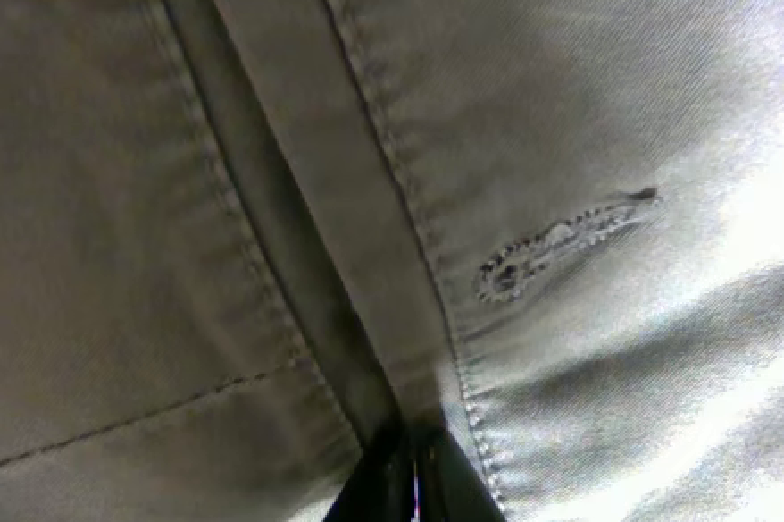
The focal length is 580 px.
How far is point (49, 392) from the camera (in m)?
0.081
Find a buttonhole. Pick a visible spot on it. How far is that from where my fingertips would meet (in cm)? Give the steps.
Where the fingertips would meet: at (409, 458), depth: about 9.5 cm
Buttonhole: at (563, 242), depth: about 8.1 cm
Ahead = object depth - fingertip depth = 8.1 - 9.5 = -1.4 cm
Right of the fingertips: about 2.2 cm
Down from the fingertips: about -3.5 cm
Total distance = sqrt(ahead^2 + right^2 + down^2) = sqrt((-1.4)^2 + 2.2^2 + (-3.5)^2) = 4.4 cm
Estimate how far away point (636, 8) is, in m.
0.070
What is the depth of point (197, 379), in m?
0.083
